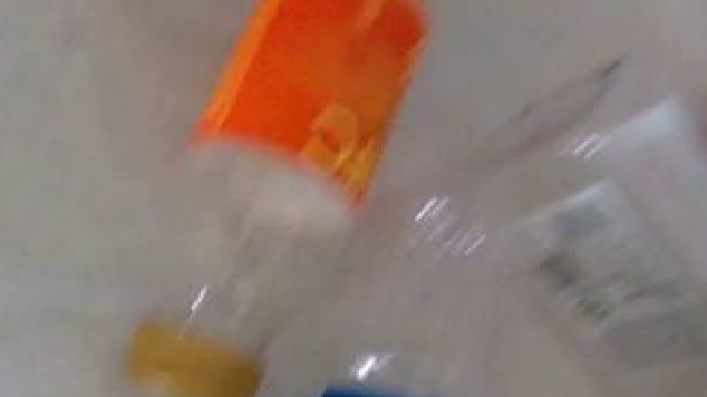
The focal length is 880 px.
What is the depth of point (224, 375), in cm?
25.1
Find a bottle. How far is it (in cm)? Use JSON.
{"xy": [293, 132], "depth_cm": 26.1}
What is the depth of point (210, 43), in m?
0.315
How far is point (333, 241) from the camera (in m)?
0.323
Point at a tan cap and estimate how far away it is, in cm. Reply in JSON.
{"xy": [183, 366], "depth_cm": 24.7}
